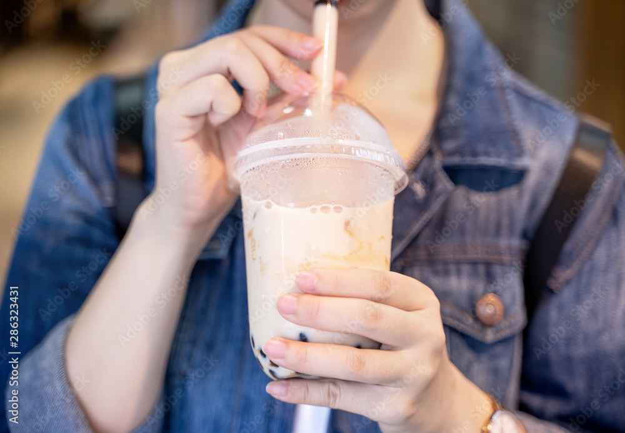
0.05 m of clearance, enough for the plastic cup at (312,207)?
No
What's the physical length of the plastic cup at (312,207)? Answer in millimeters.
I'd guess 156 mm.
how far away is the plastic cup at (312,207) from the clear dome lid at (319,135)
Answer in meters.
Best guess: 0.038 m.
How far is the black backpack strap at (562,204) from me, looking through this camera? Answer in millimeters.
I'd estimate 401 mm.
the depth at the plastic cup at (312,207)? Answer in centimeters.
Looks like 29.8 cm.
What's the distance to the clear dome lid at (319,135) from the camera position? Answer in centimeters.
Close to 30.0 cm.
